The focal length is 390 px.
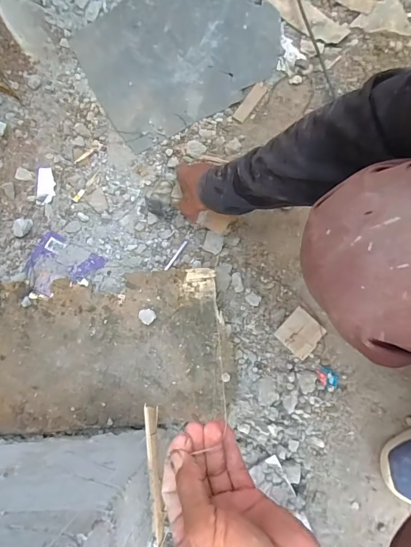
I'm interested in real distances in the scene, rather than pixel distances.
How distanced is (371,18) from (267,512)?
2.977ft

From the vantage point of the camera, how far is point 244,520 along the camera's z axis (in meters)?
0.286

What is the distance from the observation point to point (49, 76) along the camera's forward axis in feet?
2.600

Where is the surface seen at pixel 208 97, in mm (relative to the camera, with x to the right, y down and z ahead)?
(5, -354, 777)

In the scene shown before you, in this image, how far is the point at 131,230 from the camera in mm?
725

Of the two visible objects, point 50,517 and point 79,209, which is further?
point 79,209

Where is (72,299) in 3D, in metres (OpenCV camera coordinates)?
(-0.221, 0.043, 0.640)

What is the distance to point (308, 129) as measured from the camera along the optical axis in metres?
0.438

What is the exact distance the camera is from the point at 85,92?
792 millimetres

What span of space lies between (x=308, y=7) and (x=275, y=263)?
562 mm

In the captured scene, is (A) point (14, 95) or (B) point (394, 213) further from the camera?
(A) point (14, 95)

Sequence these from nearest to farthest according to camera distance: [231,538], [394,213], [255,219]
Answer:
[394,213], [231,538], [255,219]

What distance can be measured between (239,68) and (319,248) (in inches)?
25.00

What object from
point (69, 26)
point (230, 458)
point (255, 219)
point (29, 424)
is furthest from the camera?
point (69, 26)

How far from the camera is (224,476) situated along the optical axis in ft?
1.172

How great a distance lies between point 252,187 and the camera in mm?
521

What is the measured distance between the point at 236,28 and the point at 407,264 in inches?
29.20

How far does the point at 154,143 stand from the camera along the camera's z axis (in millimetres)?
762

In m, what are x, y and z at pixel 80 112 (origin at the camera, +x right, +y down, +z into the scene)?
(-0.258, -0.332, 0.785)

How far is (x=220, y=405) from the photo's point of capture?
2.013ft

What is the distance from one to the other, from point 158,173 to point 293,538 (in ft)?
2.059

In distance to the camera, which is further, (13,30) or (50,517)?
(13,30)

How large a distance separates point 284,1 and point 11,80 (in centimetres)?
58.7
